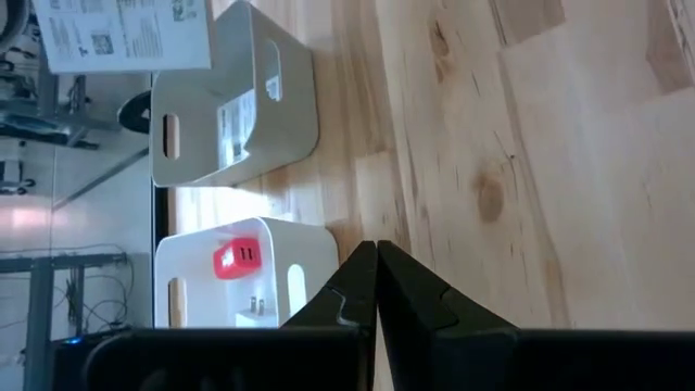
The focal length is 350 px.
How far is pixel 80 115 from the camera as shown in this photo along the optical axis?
313.2 cm

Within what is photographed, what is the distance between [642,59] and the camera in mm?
195

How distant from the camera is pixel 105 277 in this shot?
9.238ft

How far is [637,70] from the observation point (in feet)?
0.64

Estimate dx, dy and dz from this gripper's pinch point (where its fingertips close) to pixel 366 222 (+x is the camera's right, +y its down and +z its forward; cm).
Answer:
(0.4, 0.2, 19.7)

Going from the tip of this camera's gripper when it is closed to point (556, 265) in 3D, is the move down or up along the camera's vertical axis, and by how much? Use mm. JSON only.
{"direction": "down", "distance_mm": 22}

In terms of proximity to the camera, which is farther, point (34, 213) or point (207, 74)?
point (34, 213)

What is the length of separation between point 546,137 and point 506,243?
7.3 cm

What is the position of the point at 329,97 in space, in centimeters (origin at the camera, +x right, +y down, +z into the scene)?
(-2.0, -9.9, 34.6)

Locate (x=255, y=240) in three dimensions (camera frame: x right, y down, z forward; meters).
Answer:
(-0.103, 0.046, 0.383)

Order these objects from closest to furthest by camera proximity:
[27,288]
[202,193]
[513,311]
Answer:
[513,311] → [202,193] → [27,288]

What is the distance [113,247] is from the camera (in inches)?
117.85

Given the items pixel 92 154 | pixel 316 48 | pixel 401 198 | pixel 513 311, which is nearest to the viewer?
pixel 513 311

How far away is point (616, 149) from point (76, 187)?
4.63 m

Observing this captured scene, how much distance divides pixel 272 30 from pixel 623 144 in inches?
11.12

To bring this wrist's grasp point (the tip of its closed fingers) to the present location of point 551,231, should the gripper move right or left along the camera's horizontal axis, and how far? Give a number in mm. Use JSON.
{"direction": "right", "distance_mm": 115}

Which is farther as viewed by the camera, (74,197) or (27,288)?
(74,197)

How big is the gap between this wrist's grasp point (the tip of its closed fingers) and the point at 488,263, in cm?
15.7

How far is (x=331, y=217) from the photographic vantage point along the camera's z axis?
1.087 ft

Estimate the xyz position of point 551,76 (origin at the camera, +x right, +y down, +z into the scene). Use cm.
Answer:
(12.9, -7.8, 22.4)

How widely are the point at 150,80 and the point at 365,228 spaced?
48.1 cm

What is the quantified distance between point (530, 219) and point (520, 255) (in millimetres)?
24

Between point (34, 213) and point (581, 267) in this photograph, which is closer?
point (581, 267)

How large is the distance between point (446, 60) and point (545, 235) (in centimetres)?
14.8

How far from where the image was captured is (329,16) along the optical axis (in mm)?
355

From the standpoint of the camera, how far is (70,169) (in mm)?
3838

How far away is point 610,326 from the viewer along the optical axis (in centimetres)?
19.5
